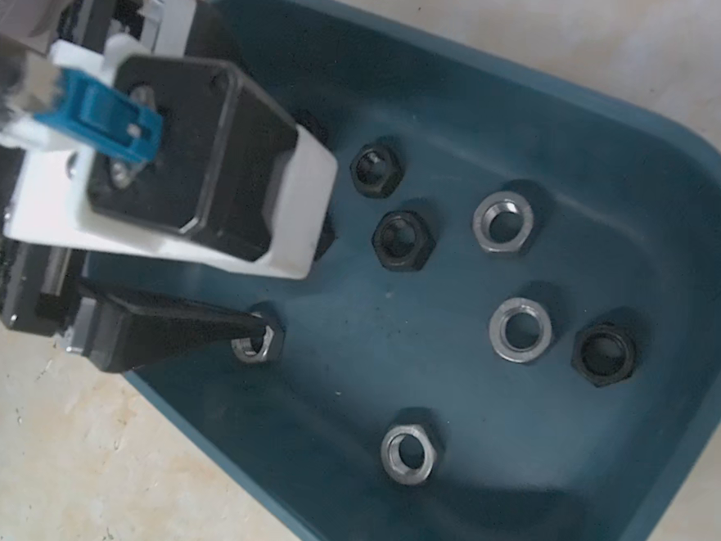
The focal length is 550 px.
extra camera distance the surface at (352,294) compared to the surface at (188,419): 48 mm
estimated depth of the surface at (356,410): 251 mm
viewer distance to the surface at (553,23): 234 mm
